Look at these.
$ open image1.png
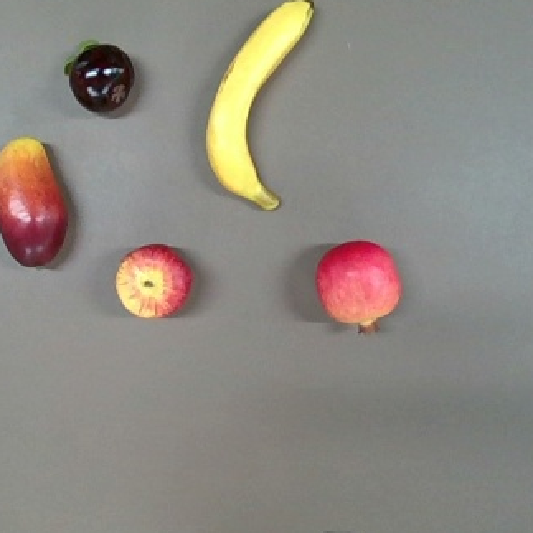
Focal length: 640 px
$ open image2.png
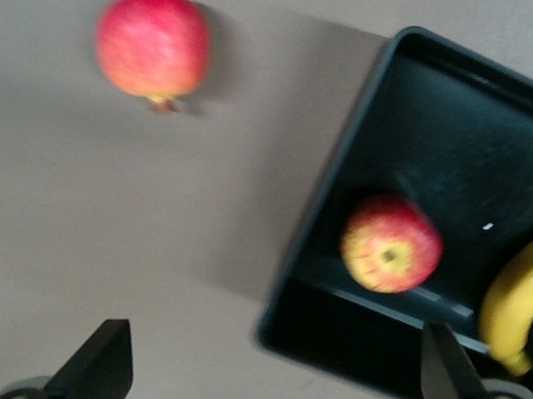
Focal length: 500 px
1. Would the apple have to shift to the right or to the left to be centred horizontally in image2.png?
left
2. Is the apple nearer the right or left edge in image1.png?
left
